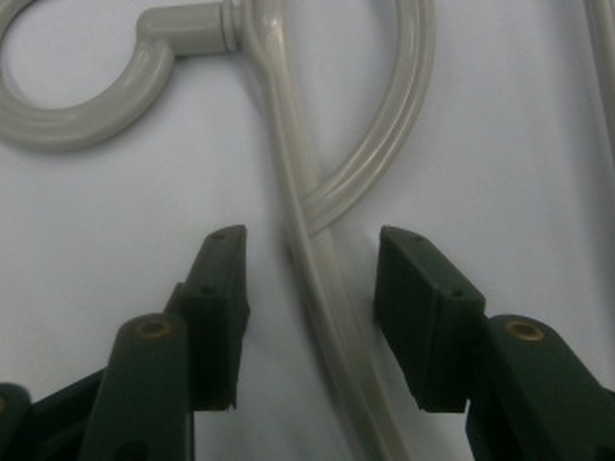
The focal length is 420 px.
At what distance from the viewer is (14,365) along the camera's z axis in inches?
3.97

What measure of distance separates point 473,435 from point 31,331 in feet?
0.342

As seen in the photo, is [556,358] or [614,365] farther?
[614,365]

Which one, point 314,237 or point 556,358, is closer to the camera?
point 556,358

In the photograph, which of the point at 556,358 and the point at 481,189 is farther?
the point at 481,189

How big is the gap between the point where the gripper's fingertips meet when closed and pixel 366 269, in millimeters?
16

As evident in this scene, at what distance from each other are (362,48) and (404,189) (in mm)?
44

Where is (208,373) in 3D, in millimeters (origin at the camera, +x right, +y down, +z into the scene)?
(-17, 24, 69)

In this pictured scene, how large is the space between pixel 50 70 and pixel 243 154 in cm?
6.4

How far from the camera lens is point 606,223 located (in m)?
0.119

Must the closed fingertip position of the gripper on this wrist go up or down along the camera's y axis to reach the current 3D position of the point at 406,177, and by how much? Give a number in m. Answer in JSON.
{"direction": "up", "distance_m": 0.021}

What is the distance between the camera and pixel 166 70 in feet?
0.374

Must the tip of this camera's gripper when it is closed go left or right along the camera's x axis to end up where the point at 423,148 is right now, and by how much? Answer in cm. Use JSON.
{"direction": "right", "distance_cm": 3.3}

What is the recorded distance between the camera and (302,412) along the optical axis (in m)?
0.104

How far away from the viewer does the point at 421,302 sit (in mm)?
75

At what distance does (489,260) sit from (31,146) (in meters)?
0.128

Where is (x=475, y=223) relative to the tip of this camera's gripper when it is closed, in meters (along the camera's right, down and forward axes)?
(0.046, -0.008, 0.004)

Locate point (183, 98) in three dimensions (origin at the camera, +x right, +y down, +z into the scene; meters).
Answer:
(-0.036, -0.038, 0.118)

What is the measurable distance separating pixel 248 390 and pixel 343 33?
10.5cm

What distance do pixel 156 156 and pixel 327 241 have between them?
5.3cm

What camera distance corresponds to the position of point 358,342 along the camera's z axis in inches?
4.20

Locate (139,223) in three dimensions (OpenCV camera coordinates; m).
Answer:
(-0.046, -0.002, 0.110)

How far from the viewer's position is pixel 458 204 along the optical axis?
0.118m

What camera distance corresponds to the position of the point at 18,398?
5.2 centimetres

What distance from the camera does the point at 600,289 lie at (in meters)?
0.116
